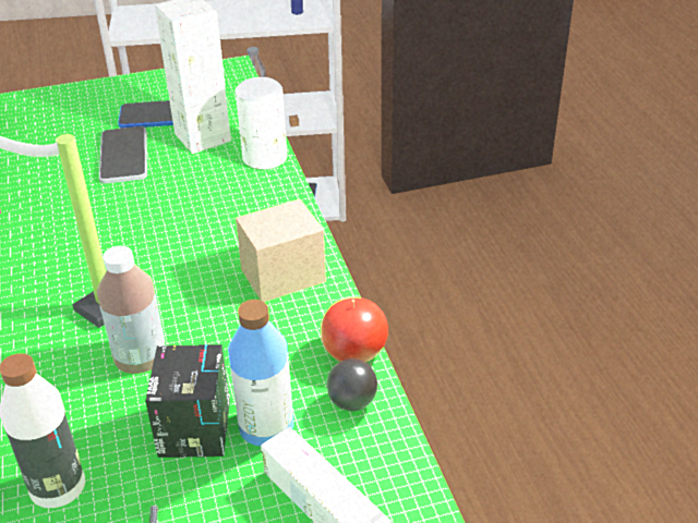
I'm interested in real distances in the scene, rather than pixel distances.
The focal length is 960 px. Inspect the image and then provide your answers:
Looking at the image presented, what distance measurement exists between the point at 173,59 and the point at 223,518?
2.313 feet

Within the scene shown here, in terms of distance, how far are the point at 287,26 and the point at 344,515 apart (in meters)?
1.754

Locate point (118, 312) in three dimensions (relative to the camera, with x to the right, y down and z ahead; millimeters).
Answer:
(-250, 55, 1036)

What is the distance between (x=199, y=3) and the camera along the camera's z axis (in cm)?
136.1

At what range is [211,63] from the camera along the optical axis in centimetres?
138.5

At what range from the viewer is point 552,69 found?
9.117ft

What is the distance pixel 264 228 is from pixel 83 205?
0.217 m

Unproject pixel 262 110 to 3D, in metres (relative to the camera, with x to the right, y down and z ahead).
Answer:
(-0.122, -0.213, 1.349)

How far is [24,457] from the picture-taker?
906 mm

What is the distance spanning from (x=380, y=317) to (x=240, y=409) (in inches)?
7.60

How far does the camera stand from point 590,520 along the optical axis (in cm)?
198.2

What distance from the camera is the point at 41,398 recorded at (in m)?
0.880

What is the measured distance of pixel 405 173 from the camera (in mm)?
2858

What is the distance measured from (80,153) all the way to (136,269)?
19.36 inches

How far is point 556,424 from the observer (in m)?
2.183

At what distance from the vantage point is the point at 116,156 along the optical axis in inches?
56.62

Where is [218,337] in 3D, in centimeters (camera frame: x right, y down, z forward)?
(-15.6, 9.1, 114.1)

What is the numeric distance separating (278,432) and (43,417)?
0.244m
